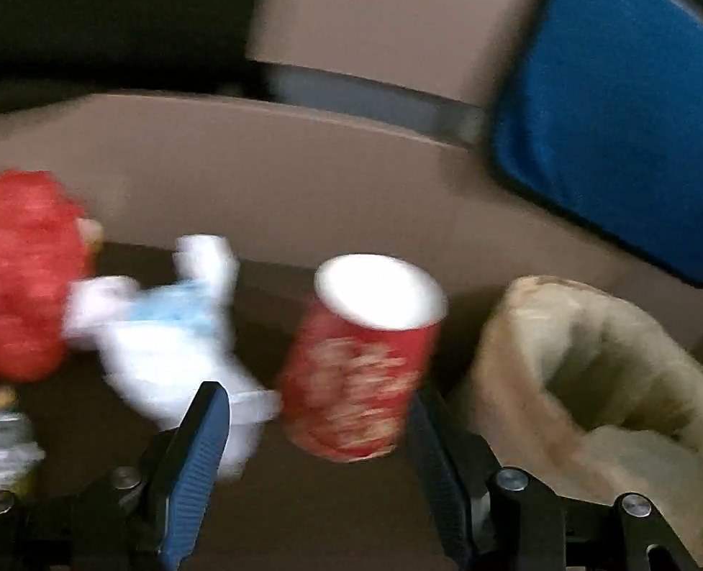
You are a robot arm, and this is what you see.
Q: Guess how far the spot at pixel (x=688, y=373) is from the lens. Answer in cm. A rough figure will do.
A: 30 centimetres
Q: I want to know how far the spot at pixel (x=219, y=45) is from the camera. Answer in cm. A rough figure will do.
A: 21 centimetres
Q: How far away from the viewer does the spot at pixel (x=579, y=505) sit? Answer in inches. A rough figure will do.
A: 3 inches
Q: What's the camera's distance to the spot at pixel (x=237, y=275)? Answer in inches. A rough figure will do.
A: 12 inches
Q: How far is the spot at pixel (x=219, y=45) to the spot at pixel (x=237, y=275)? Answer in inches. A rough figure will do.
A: 6 inches
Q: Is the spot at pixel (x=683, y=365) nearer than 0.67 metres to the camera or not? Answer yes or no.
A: yes
